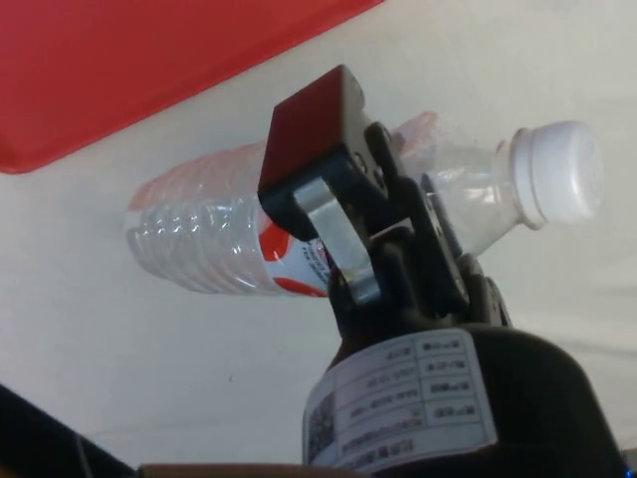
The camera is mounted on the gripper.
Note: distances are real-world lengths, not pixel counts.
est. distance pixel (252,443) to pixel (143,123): 19 inches
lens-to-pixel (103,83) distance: 18 inches
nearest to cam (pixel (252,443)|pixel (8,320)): pixel (8,320)
